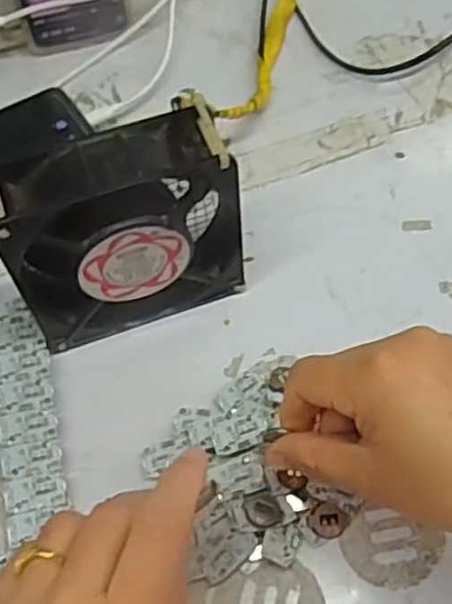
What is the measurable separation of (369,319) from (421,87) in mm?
208

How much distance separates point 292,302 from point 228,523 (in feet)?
0.471

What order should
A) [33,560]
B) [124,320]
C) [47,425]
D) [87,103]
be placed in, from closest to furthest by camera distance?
1. [33,560]
2. [47,425]
3. [124,320]
4. [87,103]

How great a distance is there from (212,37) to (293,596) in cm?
41.5

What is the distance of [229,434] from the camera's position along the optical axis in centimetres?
37.0

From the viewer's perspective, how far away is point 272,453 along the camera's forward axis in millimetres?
328

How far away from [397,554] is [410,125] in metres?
0.304

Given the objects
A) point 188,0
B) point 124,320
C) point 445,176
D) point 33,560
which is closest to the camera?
point 33,560

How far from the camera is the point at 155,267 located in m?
0.389

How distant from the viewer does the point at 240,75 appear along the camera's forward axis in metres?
0.539

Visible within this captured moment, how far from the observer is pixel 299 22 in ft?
1.849

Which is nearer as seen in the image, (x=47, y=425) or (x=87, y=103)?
(x=47, y=425)

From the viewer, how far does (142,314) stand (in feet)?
1.391

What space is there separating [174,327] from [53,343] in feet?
0.232

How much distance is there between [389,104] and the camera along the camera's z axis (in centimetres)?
51.9

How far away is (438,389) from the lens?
268 mm

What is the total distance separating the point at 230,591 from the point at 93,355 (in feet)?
0.515

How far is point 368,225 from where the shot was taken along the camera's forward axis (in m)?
0.462

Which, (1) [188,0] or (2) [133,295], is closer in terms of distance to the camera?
(2) [133,295]

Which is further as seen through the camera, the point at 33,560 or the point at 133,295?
the point at 133,295

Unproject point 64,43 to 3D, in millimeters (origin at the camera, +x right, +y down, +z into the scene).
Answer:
(-122, -196, 557)

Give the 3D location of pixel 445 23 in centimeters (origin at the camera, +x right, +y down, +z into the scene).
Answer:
(17.5, -22.1, 56.2)

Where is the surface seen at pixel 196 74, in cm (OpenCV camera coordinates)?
(-2.1, -17.0, 54.0)
